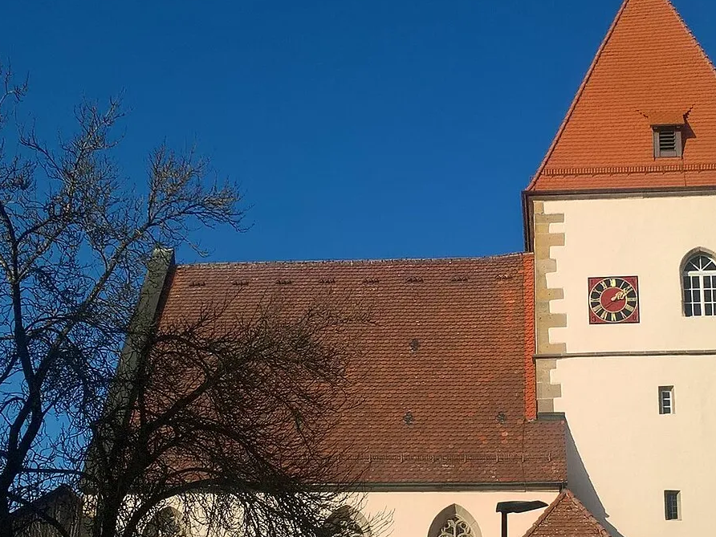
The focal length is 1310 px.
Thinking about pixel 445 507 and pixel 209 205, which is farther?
pixel 445 507

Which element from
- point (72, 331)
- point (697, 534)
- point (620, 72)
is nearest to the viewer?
point (72, 331)

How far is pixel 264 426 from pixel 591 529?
13.1 m

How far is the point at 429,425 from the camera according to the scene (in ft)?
90.0

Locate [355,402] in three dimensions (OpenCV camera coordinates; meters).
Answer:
(-0.05, 2.87, 28.03)

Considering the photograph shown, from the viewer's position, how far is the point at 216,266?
3218 centimetres

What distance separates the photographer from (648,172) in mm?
28099

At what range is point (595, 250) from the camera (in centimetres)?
2786

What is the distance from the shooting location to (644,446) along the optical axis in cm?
2625

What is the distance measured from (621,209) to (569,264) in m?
1.64

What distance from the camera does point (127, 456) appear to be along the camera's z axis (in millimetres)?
12971

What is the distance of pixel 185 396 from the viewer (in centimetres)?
1293

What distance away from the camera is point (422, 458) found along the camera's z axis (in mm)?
26772

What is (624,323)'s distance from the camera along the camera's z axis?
27.2 m

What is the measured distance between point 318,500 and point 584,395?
14.3 meters

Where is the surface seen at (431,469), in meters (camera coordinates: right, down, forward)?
(1.50, 4.10, 26.53)

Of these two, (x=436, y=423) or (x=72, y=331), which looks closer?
(x=72, y=331)

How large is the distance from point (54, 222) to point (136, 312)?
1380 mm

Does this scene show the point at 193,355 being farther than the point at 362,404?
No

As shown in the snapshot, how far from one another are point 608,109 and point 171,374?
18.8 m

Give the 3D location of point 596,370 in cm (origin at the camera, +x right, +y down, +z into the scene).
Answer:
(495, 211, 2695)

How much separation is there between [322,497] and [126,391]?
7.70 ft

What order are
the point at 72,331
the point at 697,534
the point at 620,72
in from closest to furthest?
the point at 72,331
the point at 697,534
the point at 620,72
